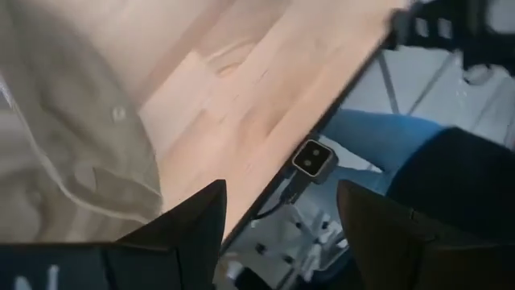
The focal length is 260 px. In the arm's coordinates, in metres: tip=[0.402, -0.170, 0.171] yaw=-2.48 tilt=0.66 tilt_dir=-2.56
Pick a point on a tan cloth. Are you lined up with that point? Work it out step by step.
Tan cloth: at (79, 180)
Where the gripper would land if lowered vertically: (154, 110)
Gap right in the image ≈ -0.069 m
Gap up in the image ≈ -0.021 m
Image right, in the arm's axes = (cos(yaw), sin(yaw)) = (cos(-2.48), sin(-2.48)) = (-0.789, -0.614)
Image up, in the arm's axes = (-sin(yaw), cos(yaw)) = (0.614, -0.789)
Move = gap right × image right + gap up × image up = -0.069 × (-0.789, -0.614) + (-0.021) × (0.614, -0.789) = (0.042, 0.059) m
Target = tip + move = (0.402, -0.170) + (0.042, 0.059) = (0.444, -0.111) m
Distance to move = √(0.042² + 0.059²) = 0.072 m
Lined up (within 0.02 m)? 0.072 ≥ 0.02, so no
